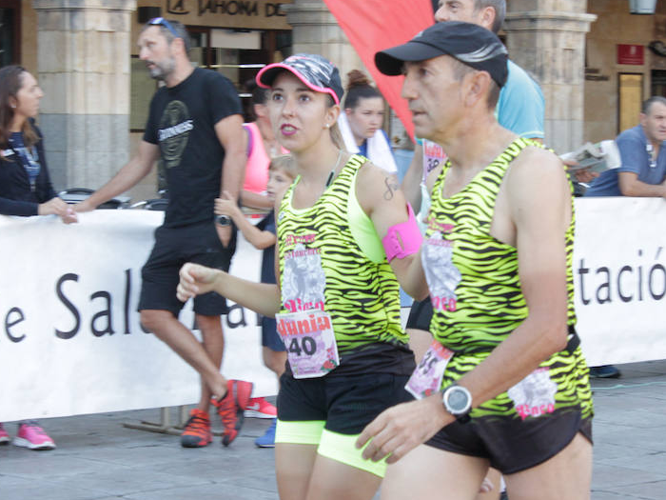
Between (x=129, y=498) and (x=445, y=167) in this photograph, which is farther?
(x=129, y=498)

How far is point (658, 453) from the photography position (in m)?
6.88

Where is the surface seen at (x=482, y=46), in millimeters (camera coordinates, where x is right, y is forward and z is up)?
(338, 3149, 460)

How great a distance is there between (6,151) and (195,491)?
211 cm

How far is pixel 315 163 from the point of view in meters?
4.00

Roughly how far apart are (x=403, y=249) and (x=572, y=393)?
713 millimetres

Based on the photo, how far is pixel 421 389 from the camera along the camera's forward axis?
3246 mm

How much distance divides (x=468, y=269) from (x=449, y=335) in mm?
175

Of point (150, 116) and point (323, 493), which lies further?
point (150, 116)

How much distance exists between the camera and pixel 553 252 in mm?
2940

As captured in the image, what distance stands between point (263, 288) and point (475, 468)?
1085 mm

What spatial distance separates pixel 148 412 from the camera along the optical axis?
817 centimetres

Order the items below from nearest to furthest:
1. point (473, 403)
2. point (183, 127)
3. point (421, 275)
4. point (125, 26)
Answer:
1. point (473, 403)
2. point (421, 275)
3. point (183, 127)
4. point (125, 26)

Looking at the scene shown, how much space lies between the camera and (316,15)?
52.3 ft

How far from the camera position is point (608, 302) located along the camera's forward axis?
29.9 ft

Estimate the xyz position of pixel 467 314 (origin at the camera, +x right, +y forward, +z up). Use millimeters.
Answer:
(304, 3153, -146)

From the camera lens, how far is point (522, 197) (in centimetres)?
300

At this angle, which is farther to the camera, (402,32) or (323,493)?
(402,32)

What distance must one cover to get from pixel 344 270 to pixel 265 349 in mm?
3551

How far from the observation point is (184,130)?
6.88m

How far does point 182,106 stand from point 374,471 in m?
3.52

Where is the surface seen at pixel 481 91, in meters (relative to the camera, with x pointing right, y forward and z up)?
(0.34, 3.18, 0.36)

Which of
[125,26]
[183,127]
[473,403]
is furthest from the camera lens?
[125,26]
